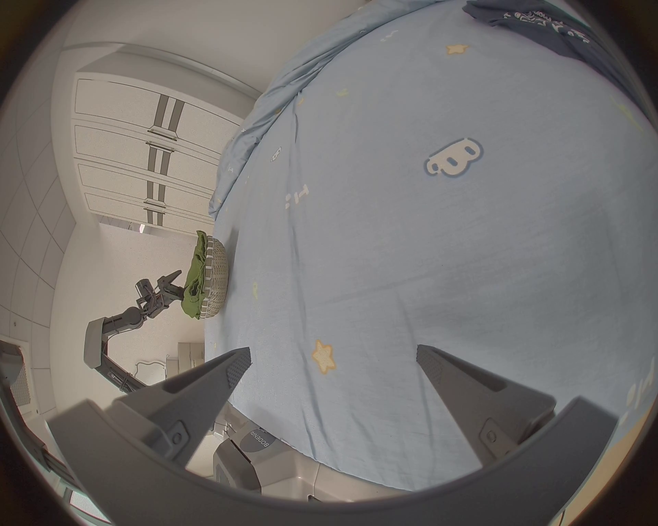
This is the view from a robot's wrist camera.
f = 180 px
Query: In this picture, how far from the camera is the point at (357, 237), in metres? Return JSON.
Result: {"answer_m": 0.18}
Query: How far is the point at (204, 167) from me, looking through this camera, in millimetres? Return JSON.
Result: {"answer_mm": 1142}
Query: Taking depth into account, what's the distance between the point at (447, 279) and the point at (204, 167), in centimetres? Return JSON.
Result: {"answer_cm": 169}
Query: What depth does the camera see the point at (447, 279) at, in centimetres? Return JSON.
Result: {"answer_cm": 12}
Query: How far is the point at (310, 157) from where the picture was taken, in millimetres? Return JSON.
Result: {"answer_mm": 288}
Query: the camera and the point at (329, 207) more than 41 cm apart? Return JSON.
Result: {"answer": false}
